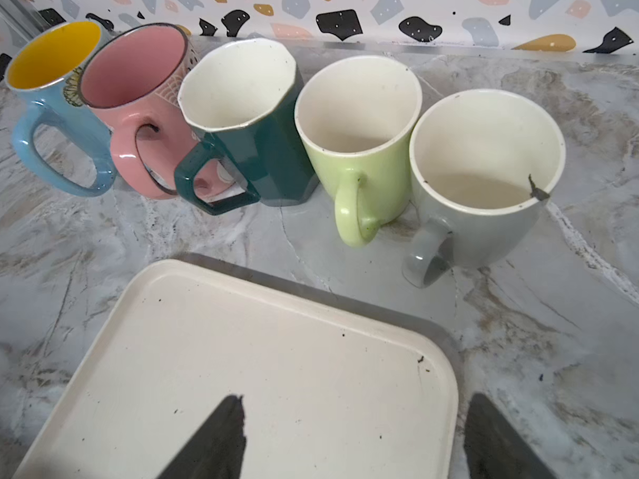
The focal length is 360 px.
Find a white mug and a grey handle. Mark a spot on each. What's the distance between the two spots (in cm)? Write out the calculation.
White mug: pixel (487, 140), depth ~ 22.9 cm
Grey handle: pixel (431, 250), depth ~ 18.4 cm
Gap across the image ~ 7.7 cm
Depth gap = 22.9 - 18.4 = 4.5 cm
Distance = sqrt(gap across the image**2 + depth gap**2) = sqrt(7.7**2 + 4.5**2) = 8.9 cm
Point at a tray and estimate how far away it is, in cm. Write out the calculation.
Position in the image: (346, 386)
Opposite edges: (62, 395), (457, 395)
Apparent span = 457 - 62 = 395 px
True span ~ 28.3 cm
Distance = focal length * true span / apparent span = 360 * 28.3 / 395 = 25.8 cm
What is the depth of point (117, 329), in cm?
28.6
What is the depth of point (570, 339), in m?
0.233
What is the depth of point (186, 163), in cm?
22.9
